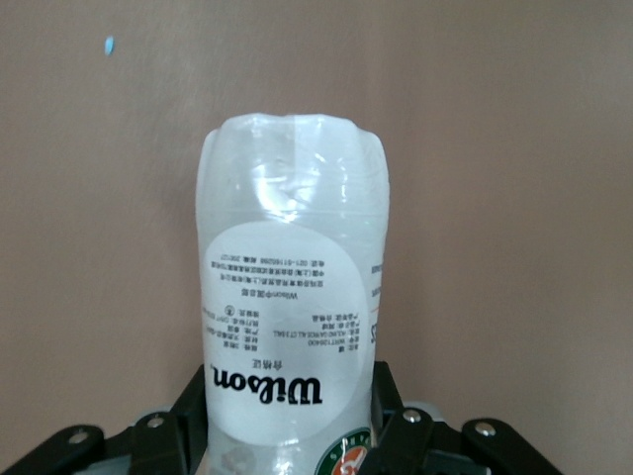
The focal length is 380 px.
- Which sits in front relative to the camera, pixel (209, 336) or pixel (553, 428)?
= pixel (209, 336)
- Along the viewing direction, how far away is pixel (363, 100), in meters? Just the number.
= 0.205
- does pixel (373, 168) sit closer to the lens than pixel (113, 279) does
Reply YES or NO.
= YES
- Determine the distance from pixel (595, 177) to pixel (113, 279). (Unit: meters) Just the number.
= 0.284
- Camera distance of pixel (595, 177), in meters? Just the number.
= 0.232
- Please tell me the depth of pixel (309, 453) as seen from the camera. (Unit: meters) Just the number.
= 0.120
